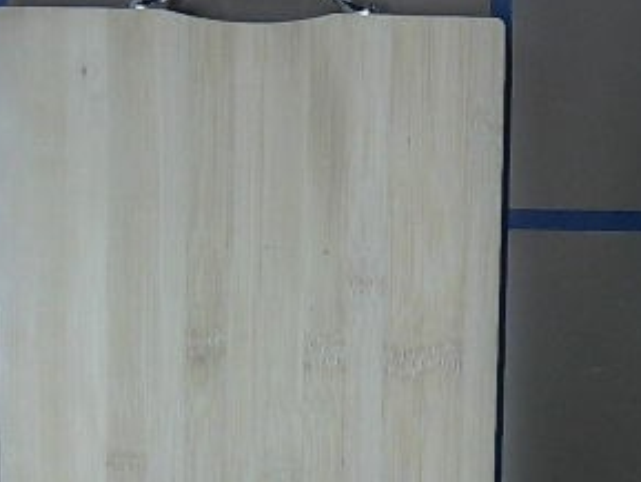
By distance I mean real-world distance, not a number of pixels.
From point (382, 329) to point (285, 463) it is 3 inches.
Point (533, 207) lies at roughly 19 inches from the camera.
The distance from point (484, 21) to point (185, 183) is 6 inches.
In the real scene, point (515, 354) and point (533, 207) are separated by 3 inches, point to point.
The range from the camera to point (484, 21) is 19 inches.
Seen from the camera, point (176, 336) lies at a depth of 20 inches.
